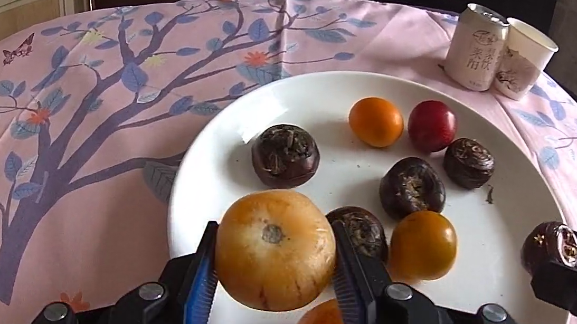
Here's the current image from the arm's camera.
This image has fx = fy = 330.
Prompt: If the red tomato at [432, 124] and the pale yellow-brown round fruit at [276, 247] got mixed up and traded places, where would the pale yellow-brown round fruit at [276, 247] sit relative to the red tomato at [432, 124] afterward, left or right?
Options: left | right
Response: right

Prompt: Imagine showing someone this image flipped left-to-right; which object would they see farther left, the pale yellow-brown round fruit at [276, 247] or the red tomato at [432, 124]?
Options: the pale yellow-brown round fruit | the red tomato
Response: the red tomato

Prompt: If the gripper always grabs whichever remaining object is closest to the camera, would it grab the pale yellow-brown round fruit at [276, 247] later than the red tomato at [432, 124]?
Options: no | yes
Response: no

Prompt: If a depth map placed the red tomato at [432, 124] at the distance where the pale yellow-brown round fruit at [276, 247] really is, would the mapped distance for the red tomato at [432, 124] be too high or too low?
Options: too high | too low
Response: too low

